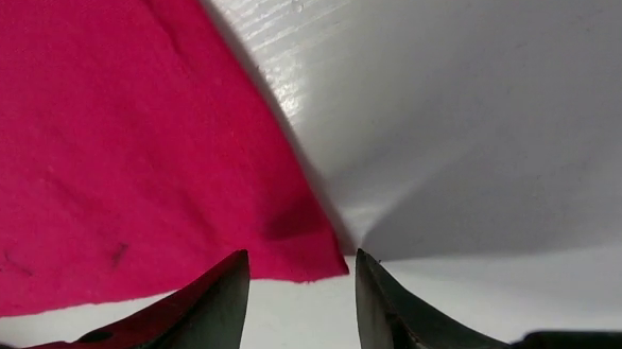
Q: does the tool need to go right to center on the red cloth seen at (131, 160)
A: no
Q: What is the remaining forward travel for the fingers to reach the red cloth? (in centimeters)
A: 3.1 cm
